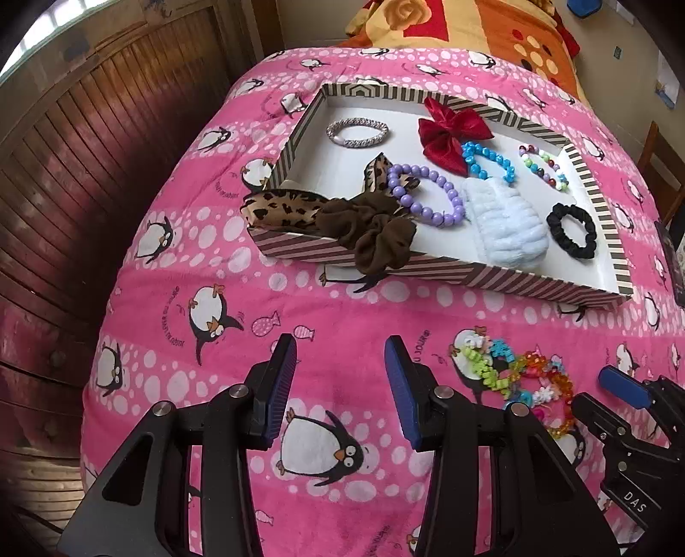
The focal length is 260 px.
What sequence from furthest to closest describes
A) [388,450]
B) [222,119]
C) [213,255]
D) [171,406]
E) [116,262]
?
[116,262], [222,119], [213,255], [388,450], [171,406]

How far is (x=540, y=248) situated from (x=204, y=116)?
2.048 feet

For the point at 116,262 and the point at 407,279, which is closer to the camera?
the point at 407,279

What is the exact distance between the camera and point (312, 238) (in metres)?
0.156

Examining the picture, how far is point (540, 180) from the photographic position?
0.714 ft

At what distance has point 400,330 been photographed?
167mm

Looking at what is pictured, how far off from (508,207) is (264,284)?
7.30 inches

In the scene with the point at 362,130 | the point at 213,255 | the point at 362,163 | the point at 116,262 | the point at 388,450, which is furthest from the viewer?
the point at 116,262

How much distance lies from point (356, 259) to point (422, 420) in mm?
86

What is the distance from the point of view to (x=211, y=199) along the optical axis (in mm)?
220

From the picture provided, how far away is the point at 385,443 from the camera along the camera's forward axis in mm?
137

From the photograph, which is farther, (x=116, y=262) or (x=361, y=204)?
(x=116, y=262)

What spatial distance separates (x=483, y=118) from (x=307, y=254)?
27.4 cm

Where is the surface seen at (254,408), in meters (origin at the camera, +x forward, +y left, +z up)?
(0.072, 0.026, -0.040)

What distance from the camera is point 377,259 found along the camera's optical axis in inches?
5.08

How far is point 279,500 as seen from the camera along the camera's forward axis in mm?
122

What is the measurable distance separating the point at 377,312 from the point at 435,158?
16.0cm

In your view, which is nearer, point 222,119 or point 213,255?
point 213,255

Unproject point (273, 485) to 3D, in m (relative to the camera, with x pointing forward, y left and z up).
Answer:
(0.127, 0.041, -0.129)

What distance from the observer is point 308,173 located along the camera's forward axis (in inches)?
8.90

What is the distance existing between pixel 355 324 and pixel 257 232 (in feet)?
0.286

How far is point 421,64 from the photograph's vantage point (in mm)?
309

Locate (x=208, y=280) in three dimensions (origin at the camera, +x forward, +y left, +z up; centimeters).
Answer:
(18.9, 10.2, 0.0)
